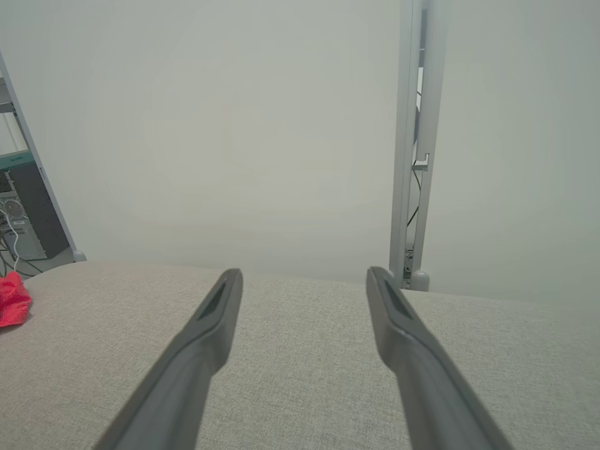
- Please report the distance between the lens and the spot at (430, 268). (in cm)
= 69.8
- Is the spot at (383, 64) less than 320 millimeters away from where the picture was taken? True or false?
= false
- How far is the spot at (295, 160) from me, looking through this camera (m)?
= 0.688
